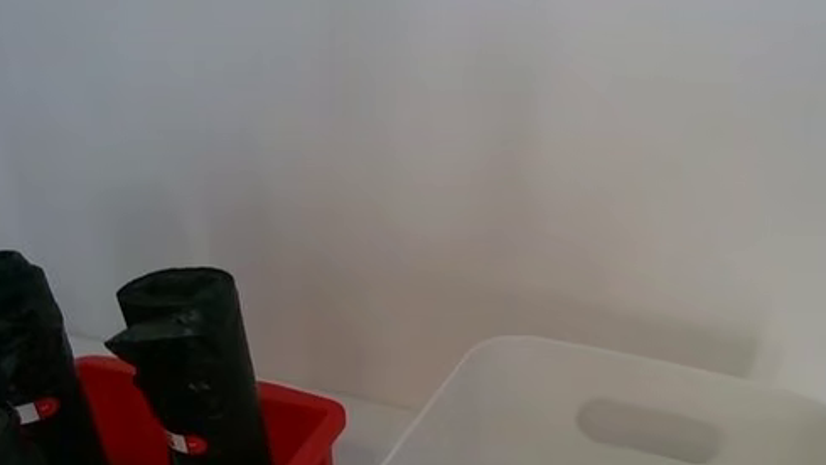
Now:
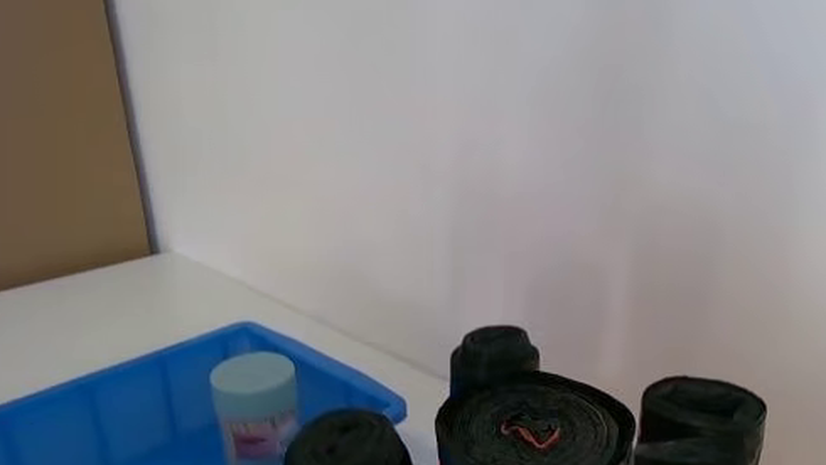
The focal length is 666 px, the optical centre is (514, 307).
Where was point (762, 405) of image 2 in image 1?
[230, 279]
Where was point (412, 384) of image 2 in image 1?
hidden
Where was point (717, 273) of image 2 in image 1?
[267, 180]
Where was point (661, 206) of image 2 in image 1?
[203, 122]
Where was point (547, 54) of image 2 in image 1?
out of view
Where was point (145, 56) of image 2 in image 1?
out of view
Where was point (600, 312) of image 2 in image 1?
[183, 234]
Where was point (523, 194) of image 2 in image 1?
[75, 126]
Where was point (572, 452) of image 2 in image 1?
out of view
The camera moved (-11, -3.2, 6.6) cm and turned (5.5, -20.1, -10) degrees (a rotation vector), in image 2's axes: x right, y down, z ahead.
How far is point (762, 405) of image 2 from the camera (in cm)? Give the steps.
Match in image 1: (230, 279)
Lens distortion: small
Corrected for the turn = (230, 279) rotated by (-5.5, 20.1, 10) degrees = (481, 317)
Disparity in x = 481 - 762 = -281 px
Pixels from centre = 481 - 514 = -33 px
Depth = (focal length · move right - pixels from centre · move ahead) / disparity = (666 · (-11) - (-33) · 6.6) / (-281) = (-7326 - (-217.8)) / (-281) = -7108.2 / (-281) = 25.3 cm
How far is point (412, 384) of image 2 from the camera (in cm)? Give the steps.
Match in image 1: hidden, so can't triangulate
Depth ≈ 56.4 cm
